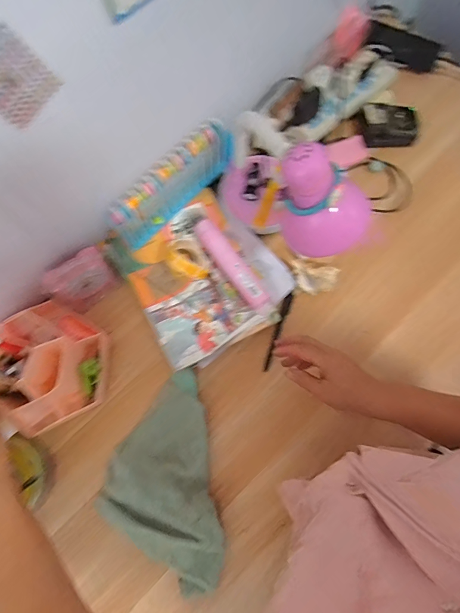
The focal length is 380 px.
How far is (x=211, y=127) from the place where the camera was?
55.8 cm

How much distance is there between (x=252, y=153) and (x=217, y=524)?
56.3 cm

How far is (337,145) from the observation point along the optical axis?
705 mm

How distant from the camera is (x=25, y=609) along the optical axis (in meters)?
0.298

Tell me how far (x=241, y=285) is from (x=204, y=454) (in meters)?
0.261

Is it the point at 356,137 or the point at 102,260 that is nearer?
the point at 102,260

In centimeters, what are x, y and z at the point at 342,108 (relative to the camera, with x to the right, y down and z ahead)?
(19.5, -34.5, 65.2)

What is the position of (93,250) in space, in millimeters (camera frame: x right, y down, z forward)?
(-207, -84, 568)

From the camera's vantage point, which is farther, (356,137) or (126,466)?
(356,137)

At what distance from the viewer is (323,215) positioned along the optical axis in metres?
0.457

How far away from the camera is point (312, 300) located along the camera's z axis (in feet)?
2.053

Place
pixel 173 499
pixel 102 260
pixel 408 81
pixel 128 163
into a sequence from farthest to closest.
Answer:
pixel 408 81 → pixel 128 163 → pixel 102 260 → pixel 173 499

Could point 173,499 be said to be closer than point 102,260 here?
Yes

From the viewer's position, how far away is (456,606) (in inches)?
8.04

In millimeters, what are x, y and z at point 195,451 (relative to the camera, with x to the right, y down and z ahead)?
(-52, 218, 563)

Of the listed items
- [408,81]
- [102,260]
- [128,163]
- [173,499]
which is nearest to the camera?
[173,499]

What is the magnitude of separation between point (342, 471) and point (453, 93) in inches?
30.30

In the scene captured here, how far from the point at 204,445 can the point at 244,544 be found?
0.157 meters

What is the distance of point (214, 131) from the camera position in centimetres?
56.4

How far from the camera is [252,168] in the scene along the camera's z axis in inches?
24.77

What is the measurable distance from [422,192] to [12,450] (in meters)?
1.016

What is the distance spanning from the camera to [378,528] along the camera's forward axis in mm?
268

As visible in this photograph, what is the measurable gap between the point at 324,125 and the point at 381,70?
6.57 inches
